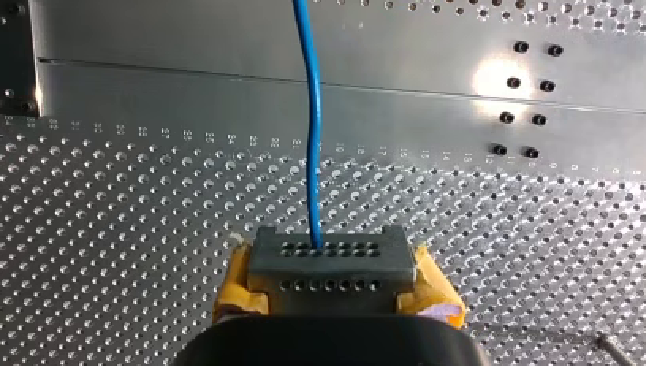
I'd like the distance from the camera to the point at (x=252, y=214). (Unit: cm) Reply in plain English.
Answer: It's 46 cm away.
Say the depth of the point at (x=369, y=197). (Unit: cm) Reply in plain English.
Answer: Estimated at 45 cm.
what depth is the point at (x=532, y=45) at
(Unit: cm) Reply in plain English.
Answer: Maybe 42 cm.
Estimate how far from the lens the point at (x=566, y=148) is. (Unit: cm) Reply in plain English.
Answer: It's 44 cm away.
What distance is the point at (x=323, y=217) from the camera at? (Unit: cm) Reply in plain English.
Answer: The point at (x=323, y=217) sits about 46 cm away.
I'd like the distance from the camera to the point at (x=140, y=274). (Unit: cm) Reply in plain English.
Answer: 48 cm from the camera.
